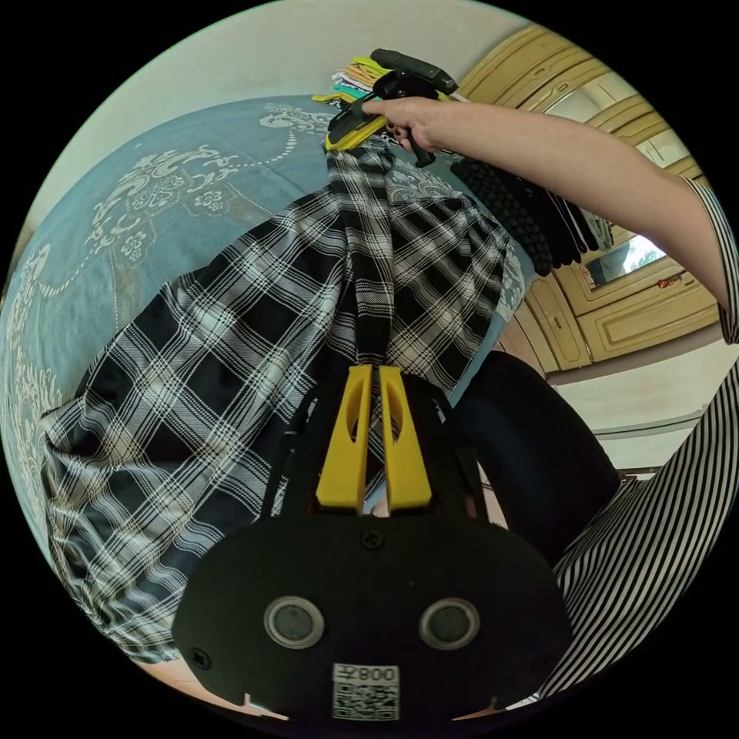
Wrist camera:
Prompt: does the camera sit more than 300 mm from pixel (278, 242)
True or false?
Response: false

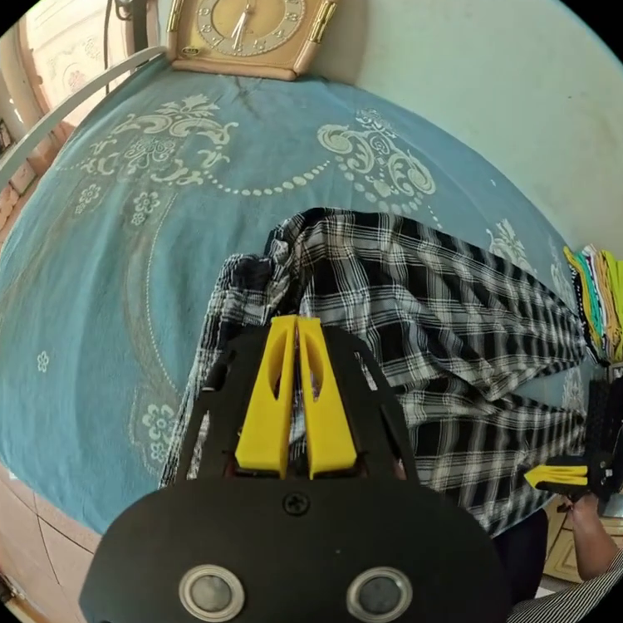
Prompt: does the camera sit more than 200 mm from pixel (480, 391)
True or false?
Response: true

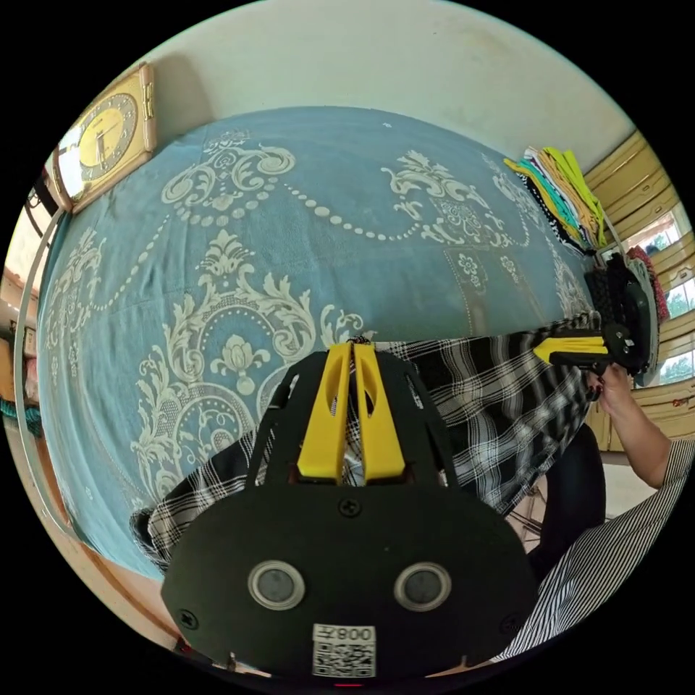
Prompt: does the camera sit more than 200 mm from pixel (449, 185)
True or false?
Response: true

